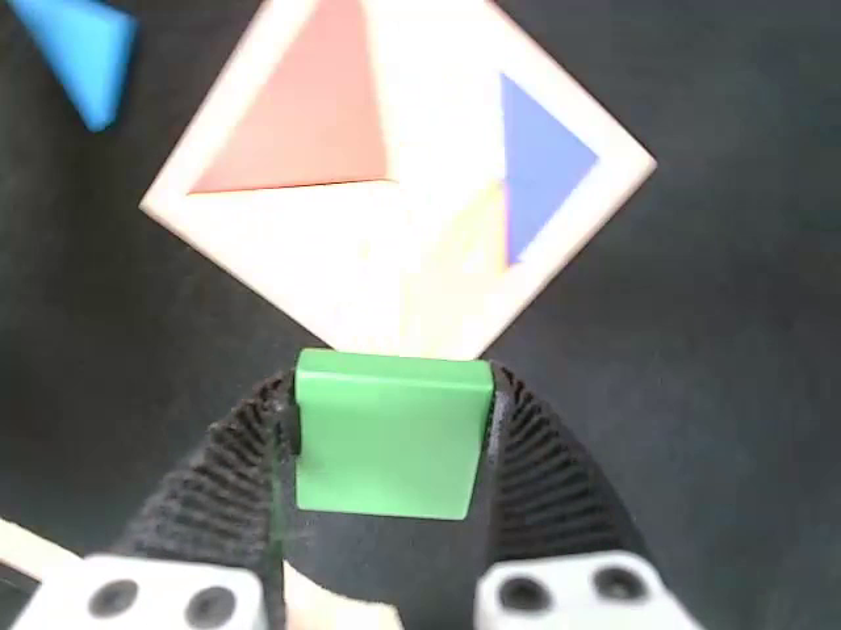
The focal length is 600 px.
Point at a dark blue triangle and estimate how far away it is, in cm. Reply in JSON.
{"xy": [539, 158], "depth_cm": 20.3}
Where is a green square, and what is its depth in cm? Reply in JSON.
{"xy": [388, 435], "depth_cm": 12.6}
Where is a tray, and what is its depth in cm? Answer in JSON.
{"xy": [164, 202], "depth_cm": 20.7}
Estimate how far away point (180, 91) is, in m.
0.198
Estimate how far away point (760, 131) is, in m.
0.202
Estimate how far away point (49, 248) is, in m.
0.214
